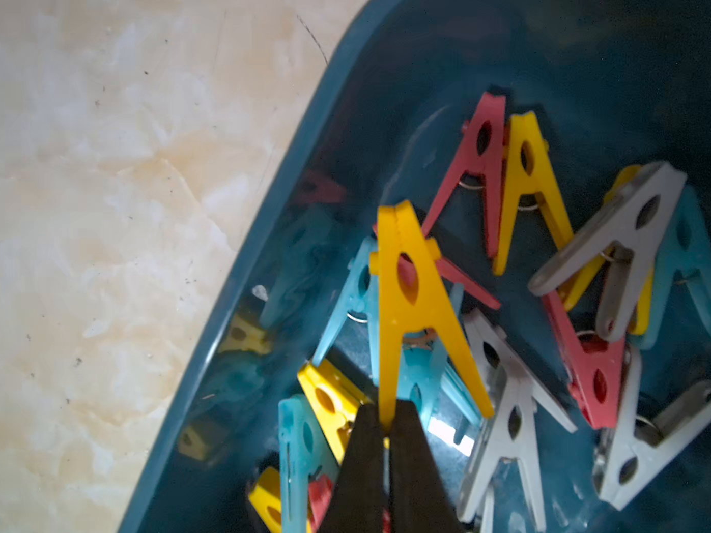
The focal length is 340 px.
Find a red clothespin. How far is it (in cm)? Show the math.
Position in the image: (591, 357)
Opposite edges: (565, 365), (624, 347)
Apparent span = √((624 − 565)² + (365 − 347)²) = 62 px
Physical span ≈ 2.2 cm
Distance from the camera = focal length × physical span / apparent span = 340 × 2.2 / 62 = 12.1 cm
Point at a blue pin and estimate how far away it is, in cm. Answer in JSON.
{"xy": [686, 256], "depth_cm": 12.3}
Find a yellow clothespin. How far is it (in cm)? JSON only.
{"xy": [415, 306], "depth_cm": 9.3}
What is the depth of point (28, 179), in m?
0.17
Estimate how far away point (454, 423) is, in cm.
14.4
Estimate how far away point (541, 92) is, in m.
0.13
